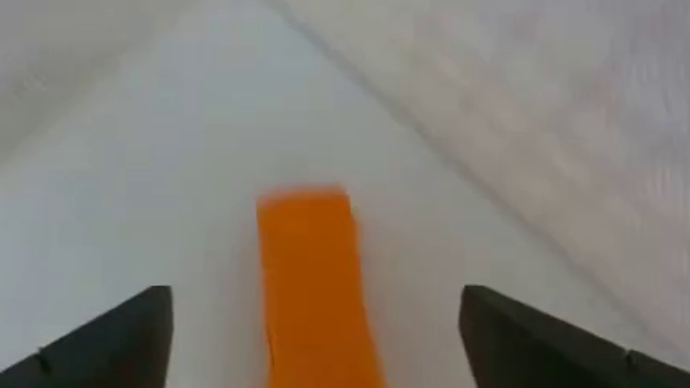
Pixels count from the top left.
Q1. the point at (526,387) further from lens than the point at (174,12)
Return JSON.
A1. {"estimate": false}

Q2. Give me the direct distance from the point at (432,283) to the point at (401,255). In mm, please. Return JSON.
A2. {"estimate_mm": 18}

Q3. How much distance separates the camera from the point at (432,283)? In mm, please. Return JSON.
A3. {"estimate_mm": 239}

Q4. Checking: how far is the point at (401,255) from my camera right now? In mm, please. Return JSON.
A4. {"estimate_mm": 242}

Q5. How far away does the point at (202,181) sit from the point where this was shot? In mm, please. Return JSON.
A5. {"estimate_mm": 248}

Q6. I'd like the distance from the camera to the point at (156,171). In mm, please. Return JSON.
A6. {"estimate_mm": 249}

